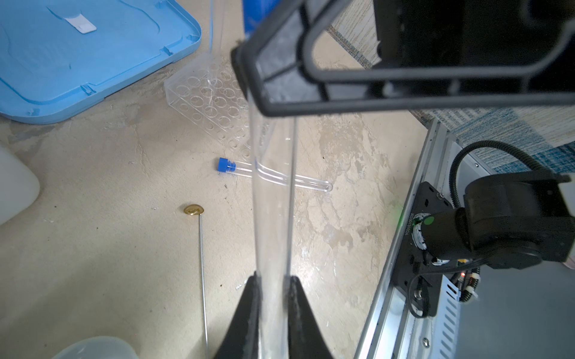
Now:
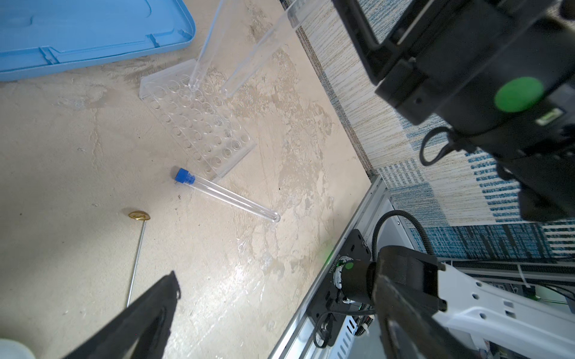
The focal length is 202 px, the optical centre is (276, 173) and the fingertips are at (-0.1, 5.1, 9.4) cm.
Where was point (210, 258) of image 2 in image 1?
[271, 240]
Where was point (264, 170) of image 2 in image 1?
[302, 142]
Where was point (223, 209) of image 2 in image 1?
[270, 189]
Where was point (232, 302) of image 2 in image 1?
[304, 281]
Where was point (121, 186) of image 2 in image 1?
[172, 187]
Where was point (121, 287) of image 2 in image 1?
[194, 280]
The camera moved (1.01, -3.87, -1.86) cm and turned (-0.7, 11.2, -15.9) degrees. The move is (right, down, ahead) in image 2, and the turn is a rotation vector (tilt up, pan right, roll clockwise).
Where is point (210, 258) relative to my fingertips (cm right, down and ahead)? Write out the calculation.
Same point in image 1: (271, 240)
Lens distortion: small
With the camera's turn undone = (271, 240) rotated by (0.7, -11.2, 15.9) degrees = (213, 230)
Parallax in y = 230 − 258 = -28 px
Pixels from centre = 230 − 173 = 57 px
Depth = (focal length × move down − pixels from centre × move ahead) / parallax = (202 × (-3.87) − 57 × (-1.86)) / (-28) = (-781.74 − (-106.02)) / (-28) = -675.72 / (-28) = 24.1 cm
Right of the camera ≈ -7.8 cm
Down from the camera ≈ 9.6 cm
Offset = (right, down, depth) − fingertips = (-7.8, 9.6, 24.1) − (-0.1, 5.1, 9.4) = (-7.7, 4.5, 14.7) cm
If I closed now, would that point be between the fingertips? no
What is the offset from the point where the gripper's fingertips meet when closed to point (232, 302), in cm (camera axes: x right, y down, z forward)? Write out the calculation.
Same point in image 1: (304, 281)
Lens distortion: small, but non-square pixels can throw off triangulation
Depth ≈ 25.3 cm
Right of the camera ≈ -5.5 cm
Down from the camera ≈ 15.2 cm
Offset = (right, down, depth) − fingertips = (-5.5, 15.2, 25.3) − (-0.1, 5.1, 9.4) = (-5.4, 10.1, 15.9) cm
If I closed now, would that point be between the fingertips? no
